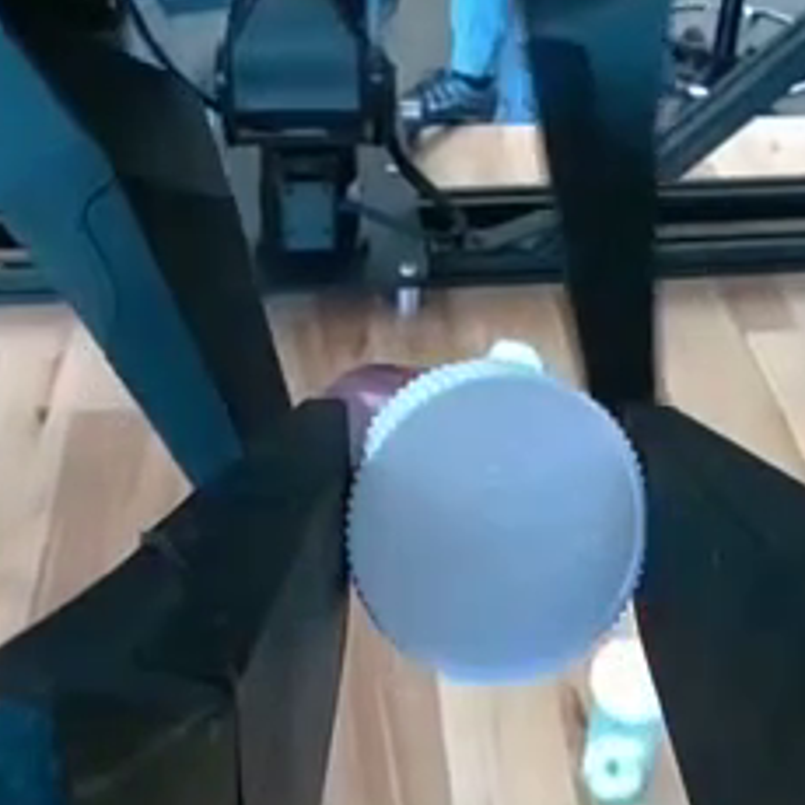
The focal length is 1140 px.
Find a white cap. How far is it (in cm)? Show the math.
Location: (491, 519)
Endpoints: (478, 357), (512, 685)
Span in the image = sqrt((512 - 478)^2 + (685 - 357)^2) = 330 px
Physical span ≈ 2.7 cm
Distance = focal length * physical span / span in the image = 1140 * 2.7 / 330 = 9.3 cm
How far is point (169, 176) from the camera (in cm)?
15.4
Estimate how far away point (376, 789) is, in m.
0.40
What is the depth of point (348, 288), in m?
0.63
